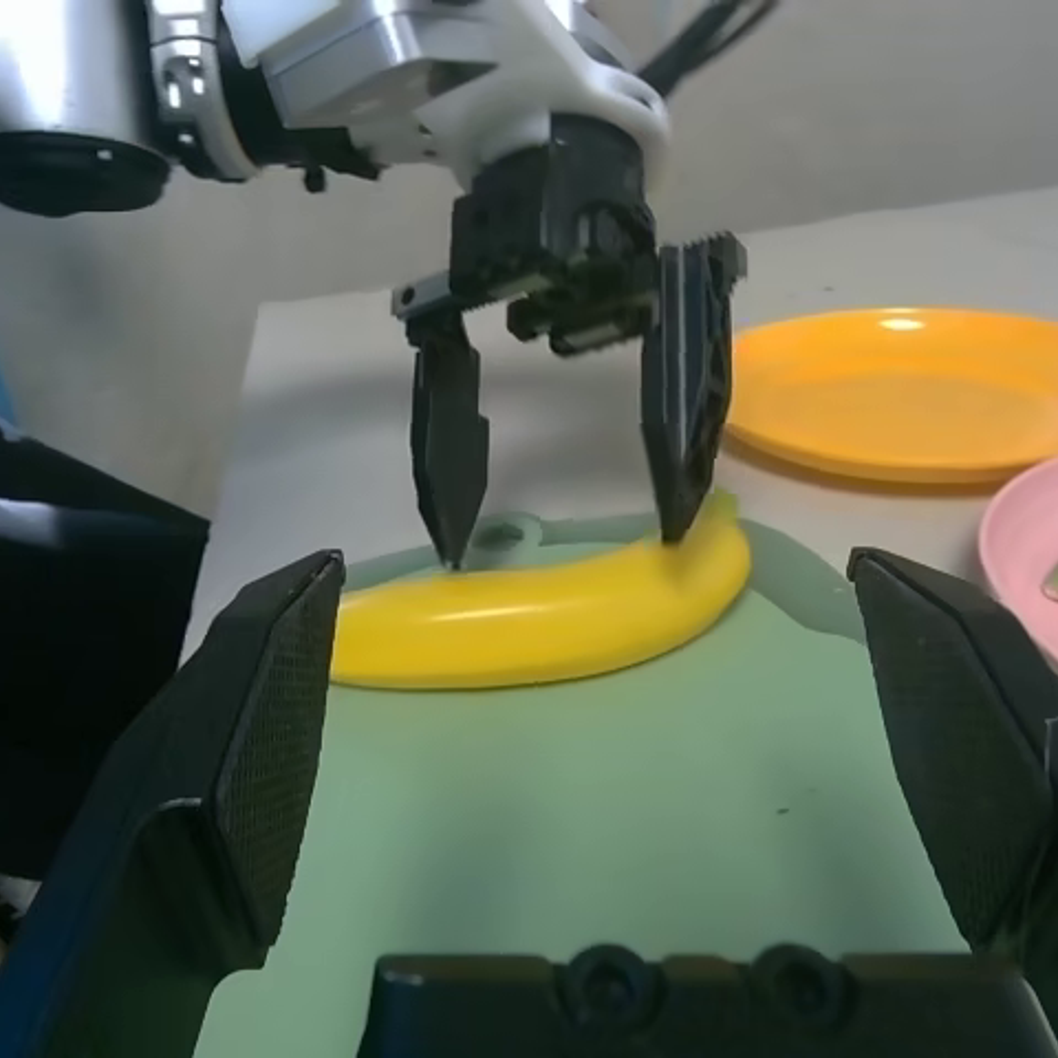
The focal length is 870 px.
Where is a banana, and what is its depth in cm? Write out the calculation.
Position in the image: (598, 616)
Edge pixels: (529, 570), (559, 680)
Size in the image = sqrt((559 - 529)^2 + (680 - 570)^2) = 114 px
Real size: about 3.5 cm
Distance = focal length * real size / size in the image = 870 * 3.5 / 114 = 26.7 cm
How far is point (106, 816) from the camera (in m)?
0.075
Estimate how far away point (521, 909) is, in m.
0.189
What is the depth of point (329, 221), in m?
0.899
